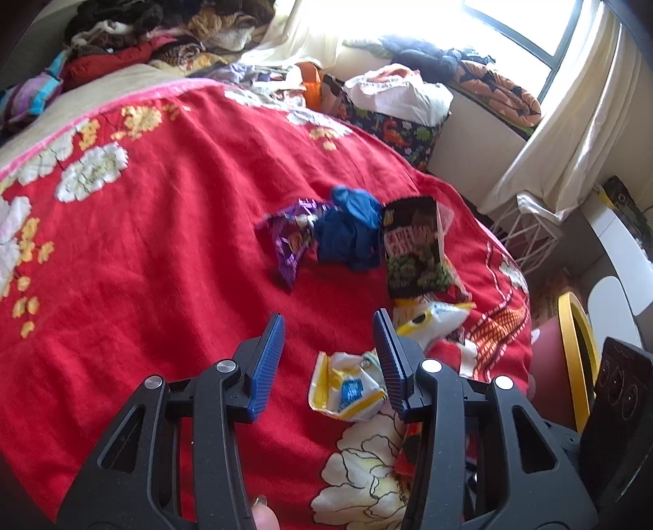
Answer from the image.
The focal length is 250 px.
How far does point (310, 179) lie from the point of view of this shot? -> 255 millimeters
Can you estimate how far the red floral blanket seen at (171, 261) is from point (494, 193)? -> 1396 millimeters
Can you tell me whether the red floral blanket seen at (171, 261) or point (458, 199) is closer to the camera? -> the red floral blanket seen at (171, 261)
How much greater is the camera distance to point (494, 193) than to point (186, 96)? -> 725 millimeters
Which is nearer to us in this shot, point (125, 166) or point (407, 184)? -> point (125, 166)
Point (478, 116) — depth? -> 1024 millimeters
